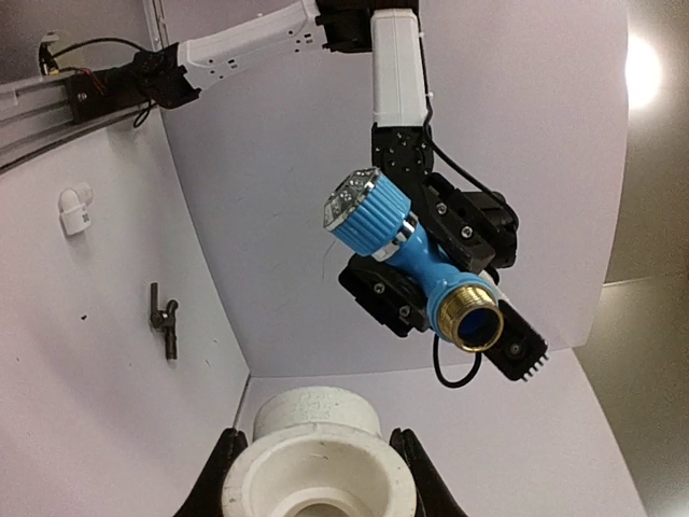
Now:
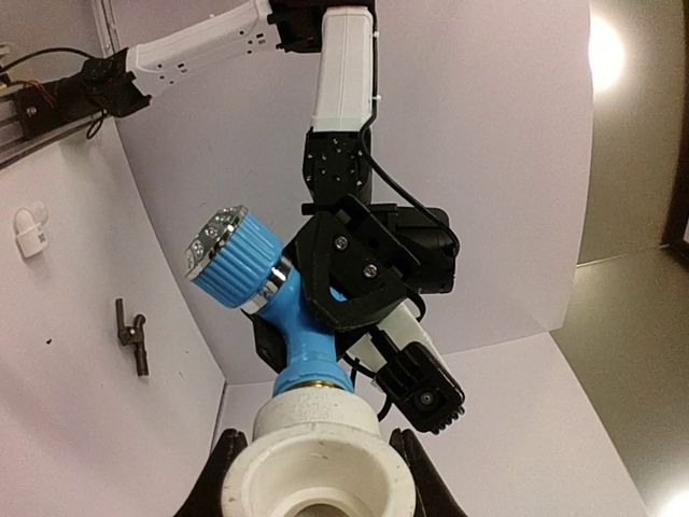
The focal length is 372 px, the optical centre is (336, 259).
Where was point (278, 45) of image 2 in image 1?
[324, 45]
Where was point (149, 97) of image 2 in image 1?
[198, 90]
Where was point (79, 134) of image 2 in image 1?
[126, 122]
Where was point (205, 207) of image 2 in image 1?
[243, 200]
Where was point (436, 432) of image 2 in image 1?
moved
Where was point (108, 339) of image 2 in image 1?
[140, 321]
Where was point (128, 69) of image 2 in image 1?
[180, 63]
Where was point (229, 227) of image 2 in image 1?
moved
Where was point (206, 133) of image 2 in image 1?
[249, 130]
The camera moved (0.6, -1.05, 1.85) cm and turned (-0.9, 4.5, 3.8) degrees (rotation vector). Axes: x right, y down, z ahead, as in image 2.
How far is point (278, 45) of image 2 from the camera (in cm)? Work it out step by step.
In image 1: (324, 45)
Lens distortion: too large to triangulate
Depth ≈ 40.3 cm
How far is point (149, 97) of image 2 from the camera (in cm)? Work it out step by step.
In image 1: (198, 90)
Lens distortion: too large to triangulate
Depth ≈ 41.6 cm
